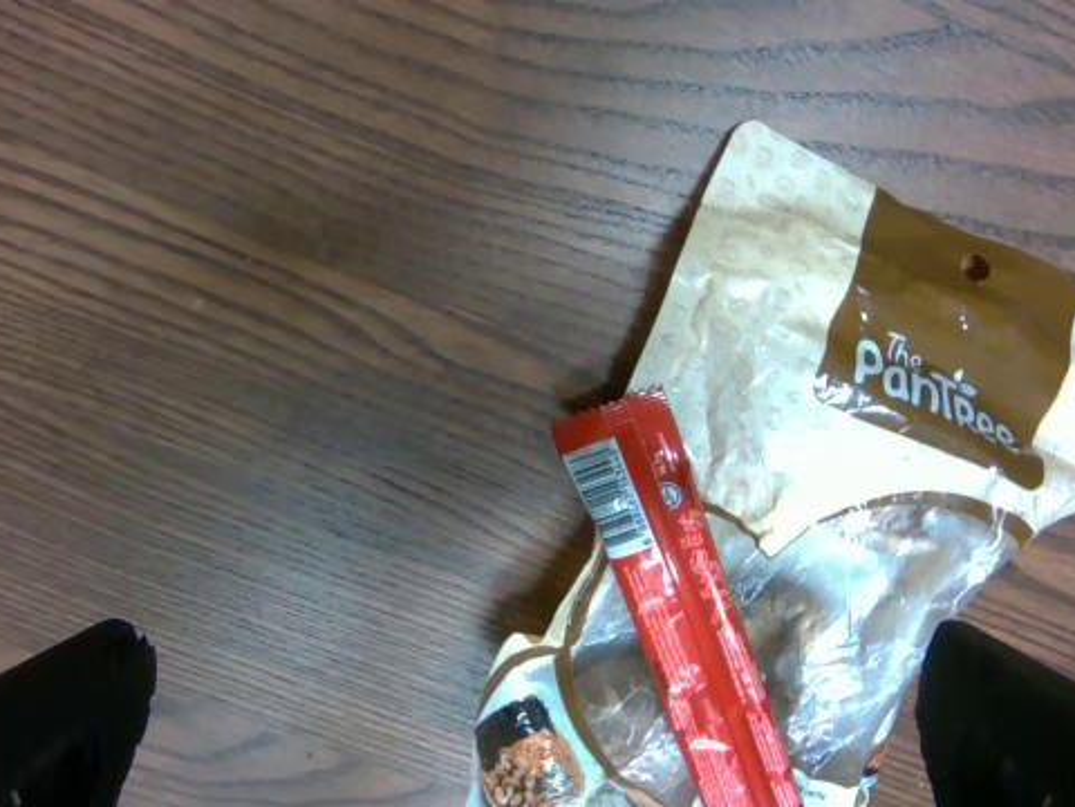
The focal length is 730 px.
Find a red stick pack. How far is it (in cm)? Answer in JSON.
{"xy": [621, 447], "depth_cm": 20.2}
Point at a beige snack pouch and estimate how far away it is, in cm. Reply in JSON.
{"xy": [919, 393], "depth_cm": 19.2}
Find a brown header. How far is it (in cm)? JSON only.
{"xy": [950, 344], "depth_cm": 19.3}
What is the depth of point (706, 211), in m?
0.200
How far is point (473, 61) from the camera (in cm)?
19.1
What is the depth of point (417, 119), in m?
0.195
